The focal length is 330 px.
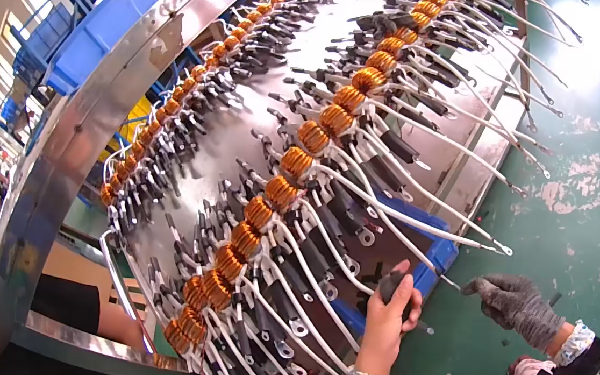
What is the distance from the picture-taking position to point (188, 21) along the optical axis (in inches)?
11.90

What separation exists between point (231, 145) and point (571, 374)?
32.55 inches

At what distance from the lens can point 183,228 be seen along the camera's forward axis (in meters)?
0.790

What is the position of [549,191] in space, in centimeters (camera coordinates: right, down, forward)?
(108.9, 2.1, 115.9)

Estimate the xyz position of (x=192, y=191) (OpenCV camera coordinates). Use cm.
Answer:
(-28.3, 1.1, 83.0)

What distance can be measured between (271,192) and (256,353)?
0.255 meters

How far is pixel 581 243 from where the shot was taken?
3.205 ft

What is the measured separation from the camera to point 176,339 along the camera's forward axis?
0.503 m

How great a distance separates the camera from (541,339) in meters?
0.271

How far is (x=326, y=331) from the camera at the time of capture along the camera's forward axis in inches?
16.63

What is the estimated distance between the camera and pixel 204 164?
88.0 centimetres

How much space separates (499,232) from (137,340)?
4.560 ft

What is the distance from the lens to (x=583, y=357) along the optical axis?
0.747 feet

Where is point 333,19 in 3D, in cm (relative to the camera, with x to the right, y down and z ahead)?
(8.1, -53.5, 96.0)

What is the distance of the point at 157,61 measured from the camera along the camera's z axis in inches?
11.90

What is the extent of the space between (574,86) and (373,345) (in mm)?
1937
